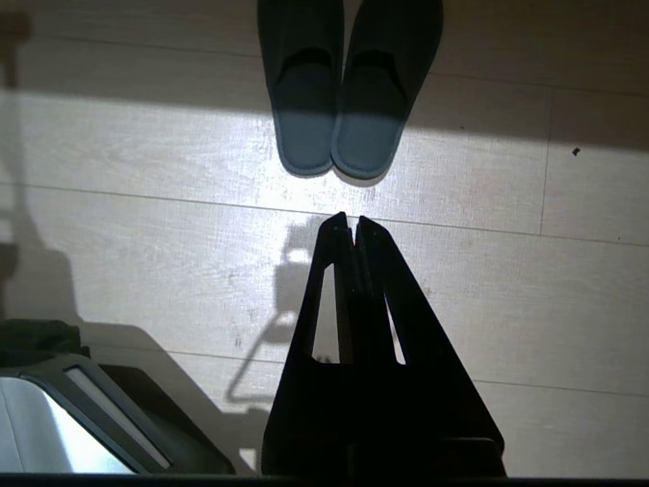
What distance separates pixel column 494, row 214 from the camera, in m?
0.569 metres
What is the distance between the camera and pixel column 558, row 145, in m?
0.570 metres
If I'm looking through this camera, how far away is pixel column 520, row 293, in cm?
56.8 centimetres
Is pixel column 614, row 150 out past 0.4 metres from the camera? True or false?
true
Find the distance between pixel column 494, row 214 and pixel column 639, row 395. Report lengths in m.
0.302 metres
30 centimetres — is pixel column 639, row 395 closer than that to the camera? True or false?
false
